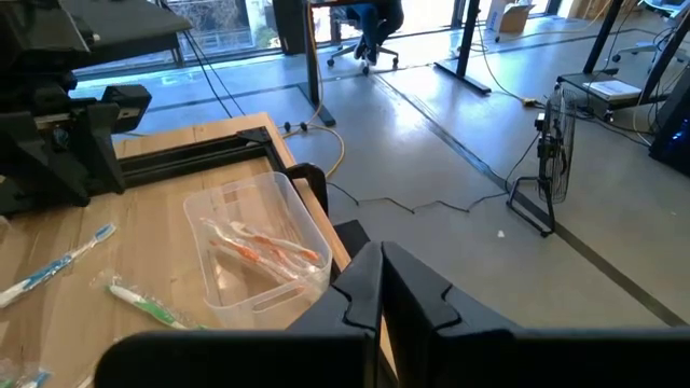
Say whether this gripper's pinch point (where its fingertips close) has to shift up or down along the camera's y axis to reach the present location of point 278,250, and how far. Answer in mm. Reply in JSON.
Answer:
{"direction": "down", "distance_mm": 52}

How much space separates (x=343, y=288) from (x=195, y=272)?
0.452 m

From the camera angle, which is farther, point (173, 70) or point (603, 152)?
point (173, 70)

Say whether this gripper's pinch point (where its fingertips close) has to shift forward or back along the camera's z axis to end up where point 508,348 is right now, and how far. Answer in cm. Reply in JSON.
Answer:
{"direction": "back", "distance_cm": 7.3}

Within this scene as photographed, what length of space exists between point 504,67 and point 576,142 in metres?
1.407

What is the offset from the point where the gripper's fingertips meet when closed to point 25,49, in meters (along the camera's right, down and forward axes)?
(-0.238, -0.120, 0.132)

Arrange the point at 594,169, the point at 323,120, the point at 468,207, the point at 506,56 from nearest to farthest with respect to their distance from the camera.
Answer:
the point at 468,207
the point at 594,169
the point at 323,120
the point at 506,56

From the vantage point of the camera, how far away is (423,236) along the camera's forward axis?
1.699 meters

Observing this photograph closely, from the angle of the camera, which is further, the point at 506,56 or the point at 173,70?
the point at 506,56

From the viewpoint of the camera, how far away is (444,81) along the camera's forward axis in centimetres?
321.4

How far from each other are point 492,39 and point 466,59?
1.384m

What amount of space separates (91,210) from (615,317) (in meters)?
1.715

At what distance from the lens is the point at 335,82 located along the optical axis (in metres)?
3.203

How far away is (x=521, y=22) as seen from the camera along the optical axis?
168.22 inches

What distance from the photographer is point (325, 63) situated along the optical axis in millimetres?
3533

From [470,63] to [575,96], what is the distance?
3.616ft

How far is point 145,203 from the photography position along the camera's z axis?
0.574 meters

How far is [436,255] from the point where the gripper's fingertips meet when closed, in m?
1.561

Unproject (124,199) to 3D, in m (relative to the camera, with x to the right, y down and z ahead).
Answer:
(-0.382, 0.010, 0.581)

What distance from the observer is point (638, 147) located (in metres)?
2.334

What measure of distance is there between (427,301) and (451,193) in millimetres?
1966

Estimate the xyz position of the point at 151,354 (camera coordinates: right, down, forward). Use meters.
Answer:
(-0.020, 0.016, 0.034)

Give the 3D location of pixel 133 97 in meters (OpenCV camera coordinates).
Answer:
(-0.211, -0.093, 0.333)

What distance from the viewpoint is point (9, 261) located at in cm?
47.9

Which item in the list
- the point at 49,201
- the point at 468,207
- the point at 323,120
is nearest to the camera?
the point at 49,201

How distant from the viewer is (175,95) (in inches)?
117.10

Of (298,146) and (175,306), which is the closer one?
(175,306)
